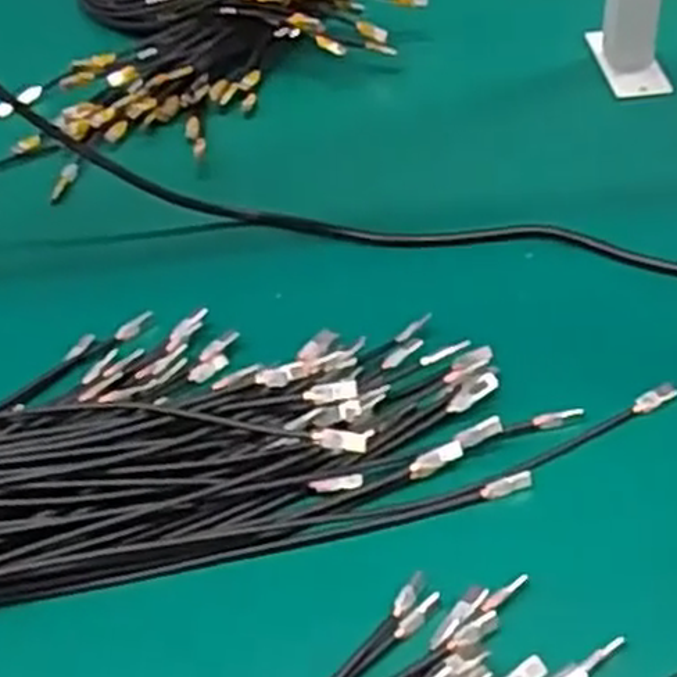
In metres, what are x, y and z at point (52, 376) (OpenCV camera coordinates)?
(-0.153, 0.021, 0.553)

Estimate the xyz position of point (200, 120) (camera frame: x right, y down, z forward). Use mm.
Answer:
(-99, -156, 746)

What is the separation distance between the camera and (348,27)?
2.541ft

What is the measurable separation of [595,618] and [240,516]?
162 mm

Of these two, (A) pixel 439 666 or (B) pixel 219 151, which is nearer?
(A) pixel 439 666

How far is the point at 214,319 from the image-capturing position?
0.57 meters

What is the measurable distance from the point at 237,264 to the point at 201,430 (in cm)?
15.9

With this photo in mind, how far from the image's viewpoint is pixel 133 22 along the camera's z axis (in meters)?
0.88

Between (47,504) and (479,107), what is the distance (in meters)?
0.43

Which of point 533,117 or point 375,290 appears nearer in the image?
point 375,290

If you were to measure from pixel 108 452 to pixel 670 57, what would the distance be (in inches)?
19.79

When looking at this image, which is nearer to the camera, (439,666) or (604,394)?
(439,666)

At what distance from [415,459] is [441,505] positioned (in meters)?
0.02

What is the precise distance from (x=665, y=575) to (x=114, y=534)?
0.24m

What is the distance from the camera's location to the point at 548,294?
1.849ft

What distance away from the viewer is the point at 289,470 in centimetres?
47.1

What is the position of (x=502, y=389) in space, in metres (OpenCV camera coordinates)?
(0.081, 0.025, 0.501)

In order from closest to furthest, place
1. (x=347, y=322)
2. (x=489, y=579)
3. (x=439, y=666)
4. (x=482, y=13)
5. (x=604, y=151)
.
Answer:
(x=439, y=666) → (x=489, y=579) → (x=347, y=322) → (x=604, y=151) → (x=482, y=13)

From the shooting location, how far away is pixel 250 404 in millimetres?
479

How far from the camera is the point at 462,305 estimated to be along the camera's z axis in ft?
1.84

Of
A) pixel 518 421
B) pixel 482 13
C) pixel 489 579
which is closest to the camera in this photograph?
pixel 489 579

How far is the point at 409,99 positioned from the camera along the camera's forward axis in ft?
2.45

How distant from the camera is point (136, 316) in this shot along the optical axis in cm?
57.8
